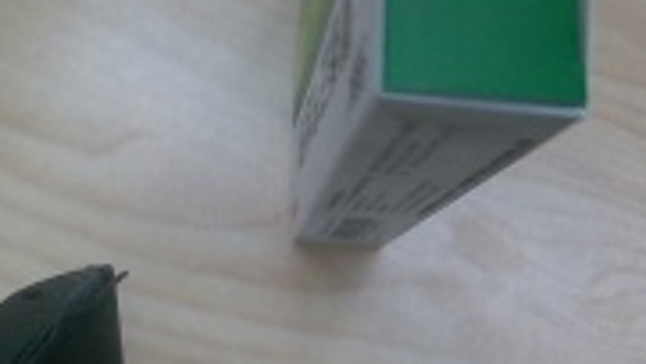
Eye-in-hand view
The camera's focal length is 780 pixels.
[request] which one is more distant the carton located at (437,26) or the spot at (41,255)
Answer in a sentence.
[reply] The spot at (41,255) is further.
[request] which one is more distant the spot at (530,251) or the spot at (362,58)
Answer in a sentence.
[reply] The spot at (530,251) is further.
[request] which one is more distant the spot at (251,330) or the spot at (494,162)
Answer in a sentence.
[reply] The spot at (251,330) is further.
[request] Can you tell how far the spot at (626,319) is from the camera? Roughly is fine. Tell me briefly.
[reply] Roughly 0.24 meters.
